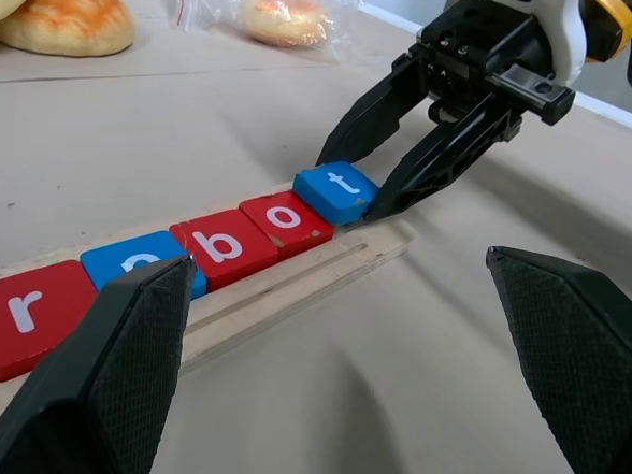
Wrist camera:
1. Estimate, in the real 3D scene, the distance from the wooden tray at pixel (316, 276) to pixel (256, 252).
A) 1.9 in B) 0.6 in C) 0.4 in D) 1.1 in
D) 1.1 in
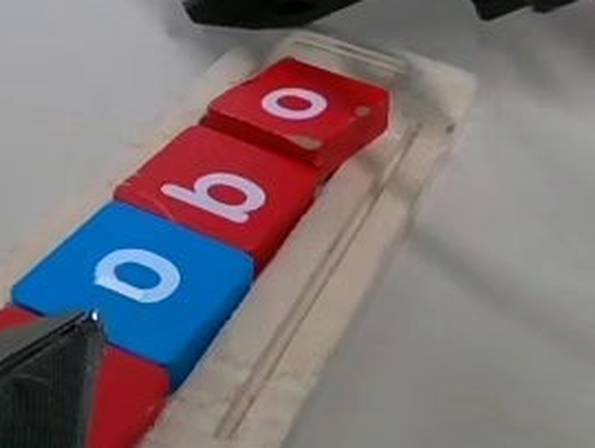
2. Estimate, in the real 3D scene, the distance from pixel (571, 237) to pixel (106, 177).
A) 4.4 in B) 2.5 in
A) 4.4 in
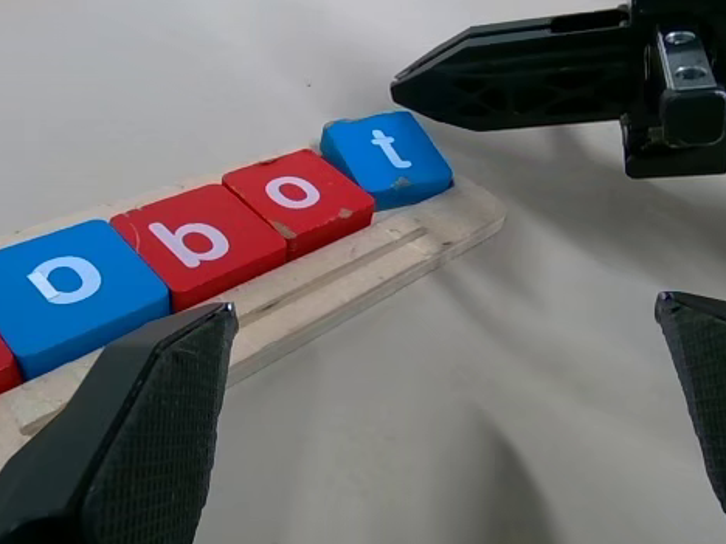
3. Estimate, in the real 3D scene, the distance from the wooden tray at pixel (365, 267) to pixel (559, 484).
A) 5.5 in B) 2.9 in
B) 2.9 in
